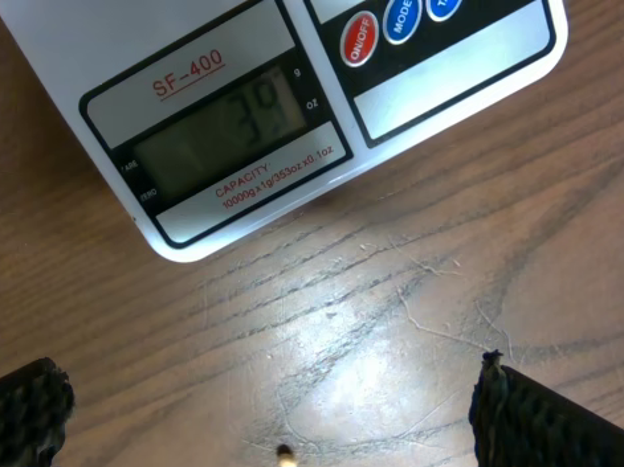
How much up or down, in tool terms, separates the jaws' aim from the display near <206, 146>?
up: 0.039 m
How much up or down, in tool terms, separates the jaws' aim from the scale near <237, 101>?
up: 0.052 m
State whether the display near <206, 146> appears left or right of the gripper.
left
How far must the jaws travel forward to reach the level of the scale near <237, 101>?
0.066 m
